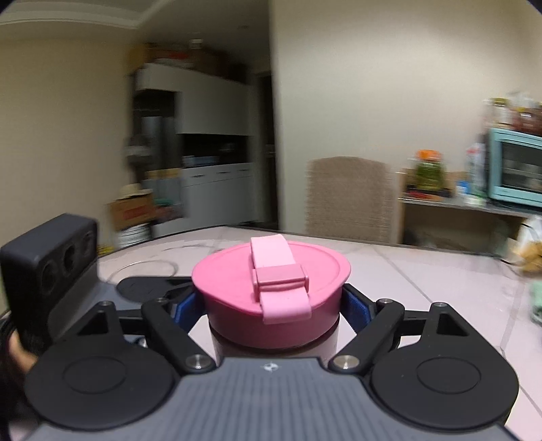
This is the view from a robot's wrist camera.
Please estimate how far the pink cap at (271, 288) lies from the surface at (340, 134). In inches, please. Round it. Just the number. 51
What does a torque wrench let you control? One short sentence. It lets you control how tightly a bolt or nut is turned.
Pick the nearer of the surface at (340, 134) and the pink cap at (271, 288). pink cap at (271, 288)
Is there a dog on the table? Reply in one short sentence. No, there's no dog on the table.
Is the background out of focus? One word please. Yes
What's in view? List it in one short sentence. A pink-topped object, black gripper parts, a pale tabletop, a beige chair back or panel, and blurry shelves with assorted items.
